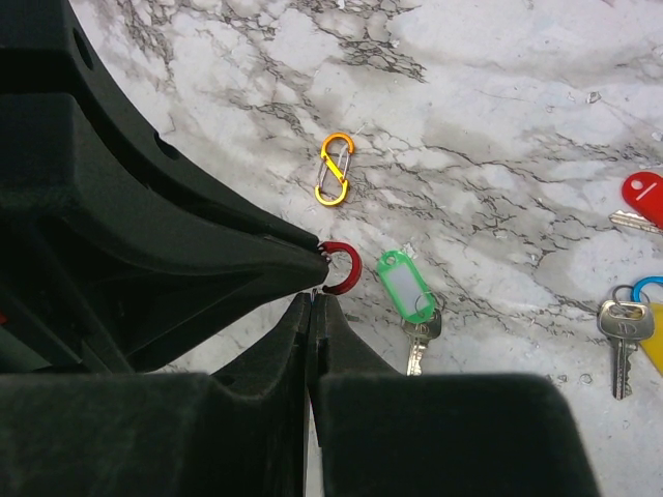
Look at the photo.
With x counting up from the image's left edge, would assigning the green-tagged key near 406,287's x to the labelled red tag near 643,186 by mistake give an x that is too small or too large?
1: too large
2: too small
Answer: 2
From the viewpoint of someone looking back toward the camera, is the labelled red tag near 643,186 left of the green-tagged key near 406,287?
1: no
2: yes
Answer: 2
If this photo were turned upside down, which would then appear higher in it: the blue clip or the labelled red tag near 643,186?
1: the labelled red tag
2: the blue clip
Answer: 2
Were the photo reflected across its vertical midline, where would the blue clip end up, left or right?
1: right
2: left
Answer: 2
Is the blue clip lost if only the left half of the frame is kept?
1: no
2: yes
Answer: 2
